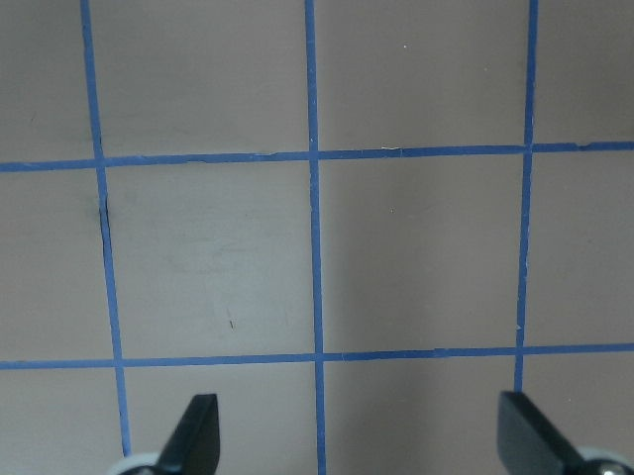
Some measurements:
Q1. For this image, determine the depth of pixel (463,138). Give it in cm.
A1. 51.0 cm

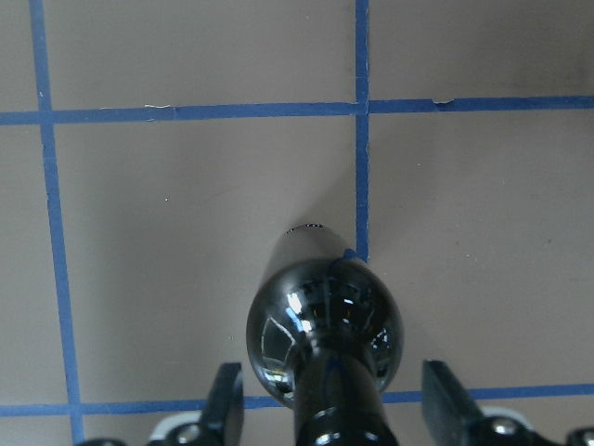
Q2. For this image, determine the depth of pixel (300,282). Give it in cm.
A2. 18.7 cm

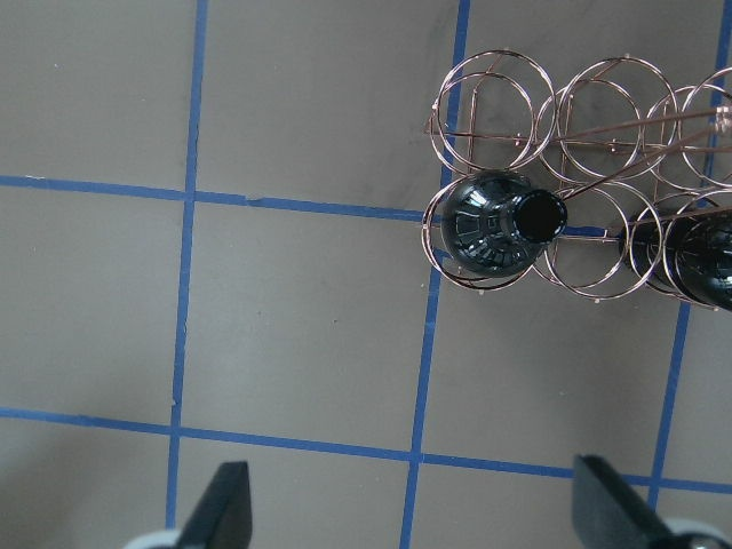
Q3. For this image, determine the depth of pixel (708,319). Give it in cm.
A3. 49.9 cm

